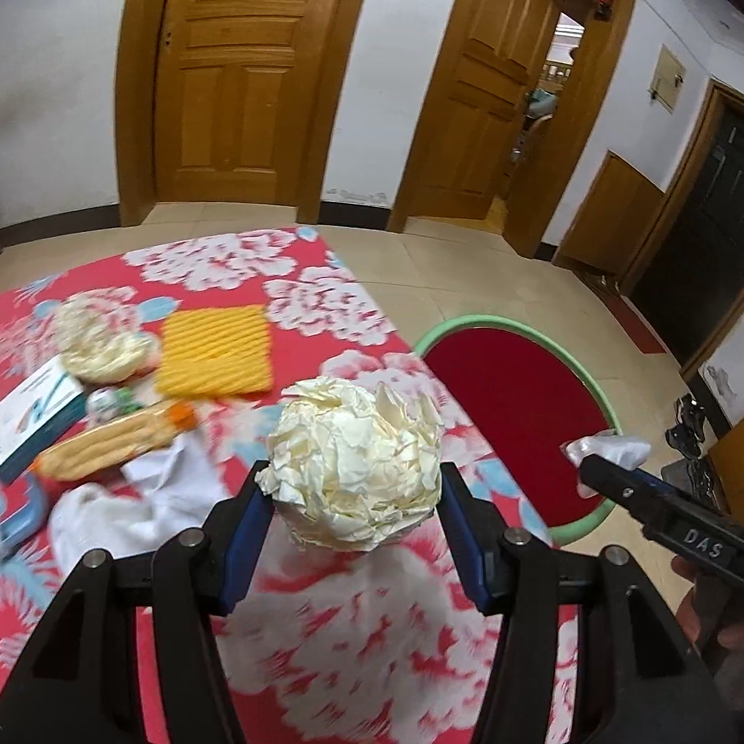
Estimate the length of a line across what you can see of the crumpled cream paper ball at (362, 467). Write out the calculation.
True size ≈ 5.4 cm
Edge pixels: (267, 456), (440, 477)
Apparent size = √((440 − 267)² + (477 − 456)²) = 174 px
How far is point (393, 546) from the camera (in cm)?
17.5
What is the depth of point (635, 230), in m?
1.766
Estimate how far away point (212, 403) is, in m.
0.210
